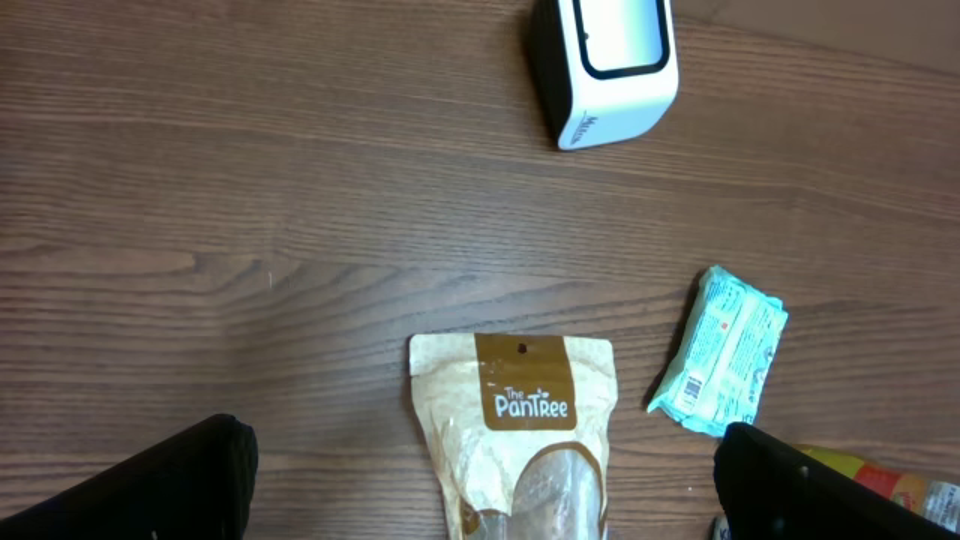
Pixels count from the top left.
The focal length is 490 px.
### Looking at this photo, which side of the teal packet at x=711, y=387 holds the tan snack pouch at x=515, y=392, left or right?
left

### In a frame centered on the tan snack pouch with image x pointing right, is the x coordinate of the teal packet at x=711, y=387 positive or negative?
positive

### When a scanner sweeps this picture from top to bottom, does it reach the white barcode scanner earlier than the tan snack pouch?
yes

